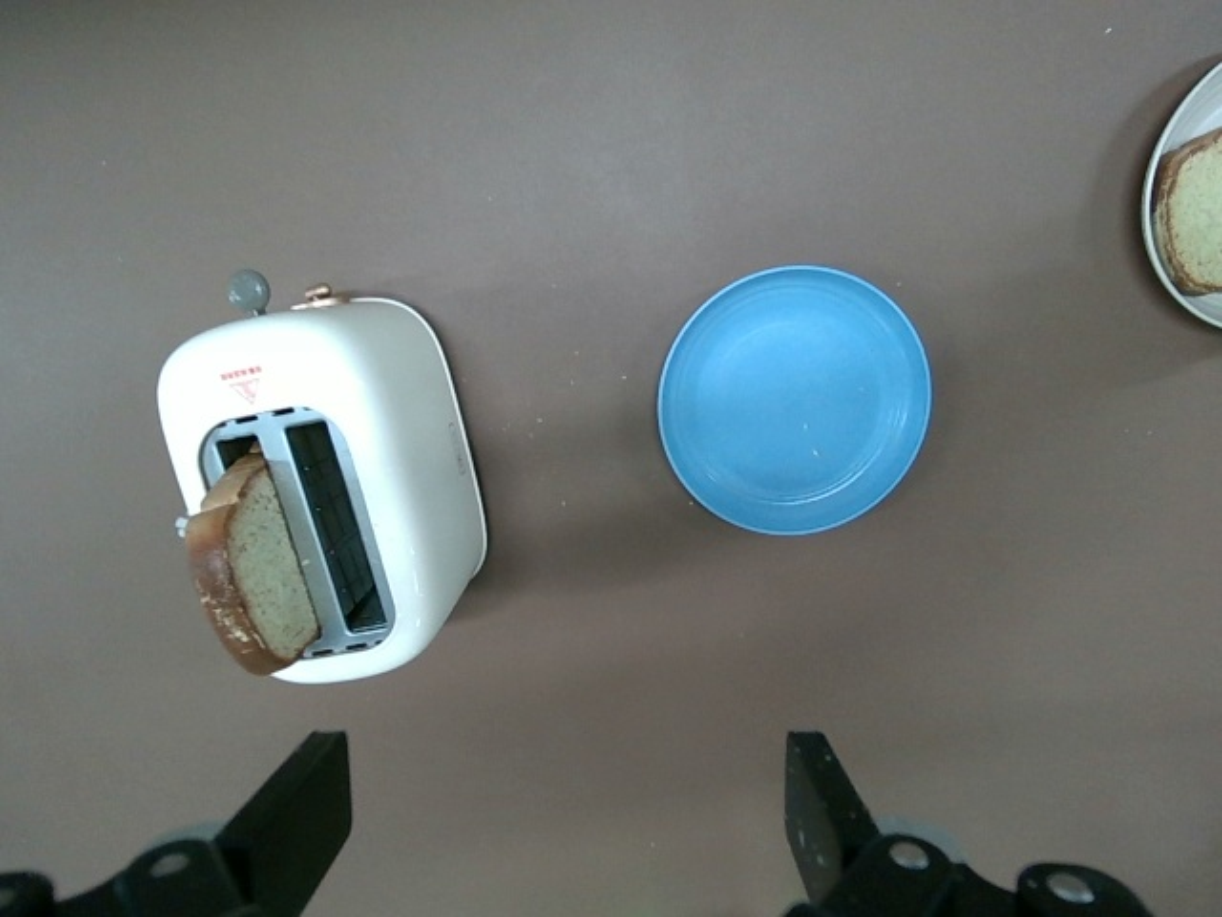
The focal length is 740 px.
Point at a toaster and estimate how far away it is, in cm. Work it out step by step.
Location: (337, 383)
Edges: (280, 312), (383, 672)
Apparent size = sqrt((383 - 280)**2 + (672 - 312)**2) = 374 px
Physical size ~ 21.8 cm
Distance = focal length * physical size / apparent size = 740 * 21.8 / 374 = 43.1 cm
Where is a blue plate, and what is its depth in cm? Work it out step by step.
Location: (795, 390)
Edges: (659, 400), (930, 400)
Apparent size = 930 - 659 = 271 px
Physical size ~ 19.7 cm
Distance = focal length * physical size / apparent size = 740 * 19.7 / 271 = 53.8 cm
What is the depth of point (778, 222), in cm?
52.7
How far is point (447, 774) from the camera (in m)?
0.654
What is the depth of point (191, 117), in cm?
52.1
